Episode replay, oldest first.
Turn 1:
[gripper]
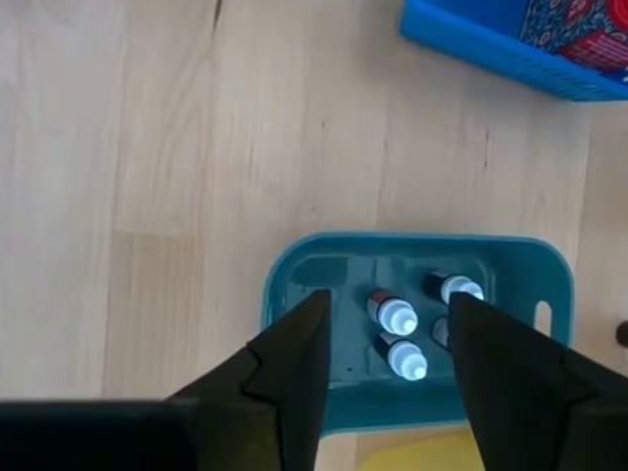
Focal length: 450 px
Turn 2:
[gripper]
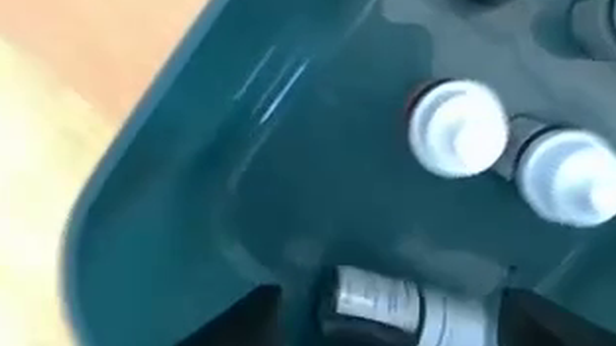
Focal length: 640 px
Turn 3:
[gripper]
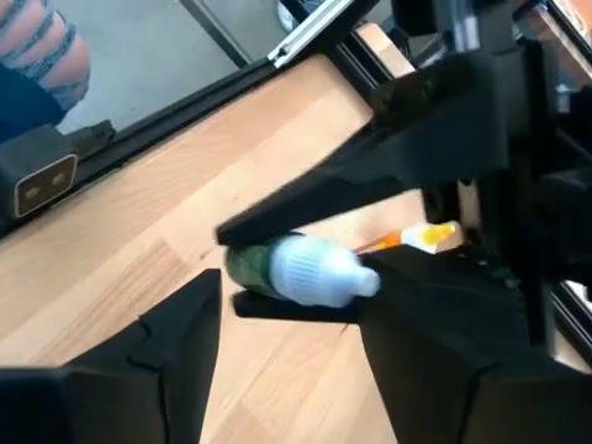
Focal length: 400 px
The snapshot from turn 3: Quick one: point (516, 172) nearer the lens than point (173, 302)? no
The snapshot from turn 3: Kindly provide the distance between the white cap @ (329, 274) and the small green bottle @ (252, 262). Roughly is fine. 1 inch
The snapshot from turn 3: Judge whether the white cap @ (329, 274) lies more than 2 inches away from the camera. yes
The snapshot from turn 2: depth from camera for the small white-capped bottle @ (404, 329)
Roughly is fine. 6 inches
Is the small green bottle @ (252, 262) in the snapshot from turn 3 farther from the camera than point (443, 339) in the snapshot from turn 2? no
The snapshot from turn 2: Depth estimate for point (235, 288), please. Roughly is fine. 6 inches
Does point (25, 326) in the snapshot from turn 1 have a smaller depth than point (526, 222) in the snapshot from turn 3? no
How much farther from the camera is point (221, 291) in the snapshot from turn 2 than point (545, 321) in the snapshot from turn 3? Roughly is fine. 1 inch
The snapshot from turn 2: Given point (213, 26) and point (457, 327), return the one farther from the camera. point (457, 327)
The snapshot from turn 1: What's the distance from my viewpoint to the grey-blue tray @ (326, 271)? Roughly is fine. 10 inches
